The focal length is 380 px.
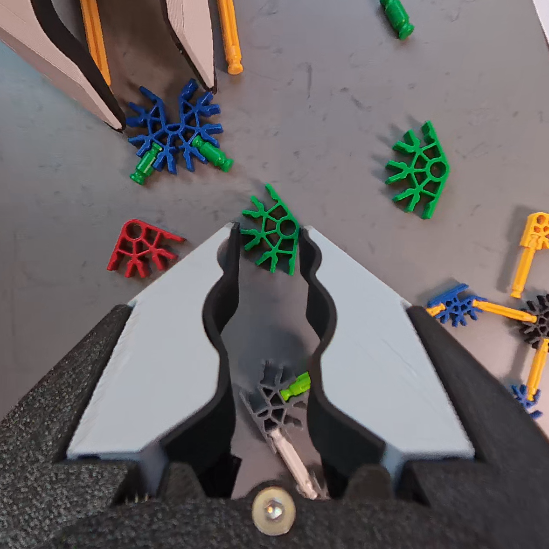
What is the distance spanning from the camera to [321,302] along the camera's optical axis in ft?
0.34

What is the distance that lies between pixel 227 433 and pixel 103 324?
1.56 inches

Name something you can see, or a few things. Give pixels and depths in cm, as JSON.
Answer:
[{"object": "green fan connector", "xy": [274, 233], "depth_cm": 15.5}, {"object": "grey connector", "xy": [276, 400], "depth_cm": 15.8}, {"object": "grey table", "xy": [333, 65], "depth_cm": 15.1}, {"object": "blue connector", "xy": [174, 133], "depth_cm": 14.8}]

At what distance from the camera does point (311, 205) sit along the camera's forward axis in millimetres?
155

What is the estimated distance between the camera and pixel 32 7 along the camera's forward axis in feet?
0.36

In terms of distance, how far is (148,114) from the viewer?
14.9cm

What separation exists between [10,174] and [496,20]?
207 millimetres

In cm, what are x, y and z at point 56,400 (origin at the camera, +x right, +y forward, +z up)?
(-4.1, 7.1, -2.4)

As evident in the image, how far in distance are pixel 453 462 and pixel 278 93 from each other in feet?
0.46

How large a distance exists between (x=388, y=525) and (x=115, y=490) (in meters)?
0.04

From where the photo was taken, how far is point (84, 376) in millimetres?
76

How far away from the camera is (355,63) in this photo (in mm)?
151

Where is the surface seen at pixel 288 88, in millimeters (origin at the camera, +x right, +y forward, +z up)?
(6, 152, 76)

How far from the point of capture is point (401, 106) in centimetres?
15.1

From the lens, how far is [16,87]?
0.15 m
